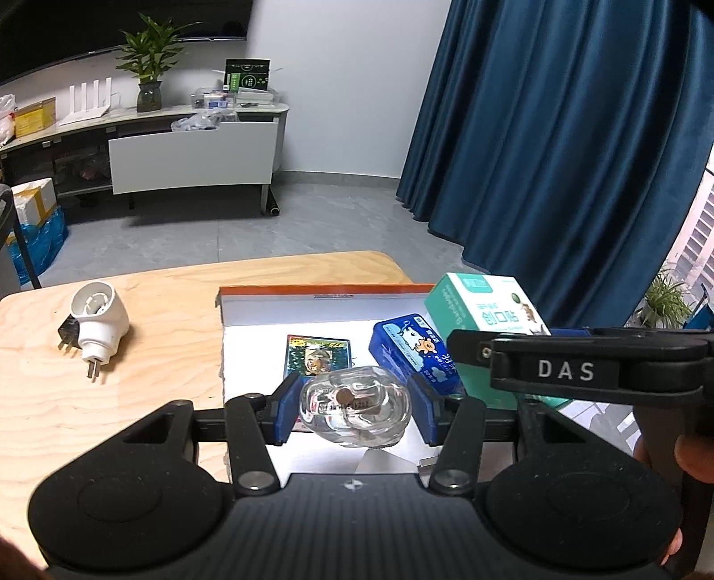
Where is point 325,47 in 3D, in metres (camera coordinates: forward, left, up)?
(1.154, 0.132, 1.141)

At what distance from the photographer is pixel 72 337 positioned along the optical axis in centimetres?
22.8

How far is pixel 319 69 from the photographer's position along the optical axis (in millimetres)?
1229

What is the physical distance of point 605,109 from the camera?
2.176 ft

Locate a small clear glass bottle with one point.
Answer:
[357, 397]

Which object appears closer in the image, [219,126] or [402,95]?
[219,126]

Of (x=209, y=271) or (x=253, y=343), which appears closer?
(x=253, y=343)

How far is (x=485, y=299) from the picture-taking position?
0.19m

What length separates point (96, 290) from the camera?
0.24m

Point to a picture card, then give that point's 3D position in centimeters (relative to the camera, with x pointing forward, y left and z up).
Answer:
(317, 355), at (28.3, 3.3, -4.3)

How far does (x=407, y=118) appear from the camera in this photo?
1504mm

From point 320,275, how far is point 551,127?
986mm

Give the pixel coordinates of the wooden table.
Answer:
(156, 402)

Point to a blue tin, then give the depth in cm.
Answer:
[413, 352], 28.8 cm

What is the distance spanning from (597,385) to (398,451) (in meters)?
0.19

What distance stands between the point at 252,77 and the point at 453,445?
148.4cm

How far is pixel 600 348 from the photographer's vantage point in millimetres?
81

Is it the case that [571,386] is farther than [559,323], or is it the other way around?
[559,323]

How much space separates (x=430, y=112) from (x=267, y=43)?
80.3cm

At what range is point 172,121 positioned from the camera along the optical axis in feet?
2.97

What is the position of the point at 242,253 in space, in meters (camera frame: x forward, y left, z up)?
(1.061, 0.375, 0.171)
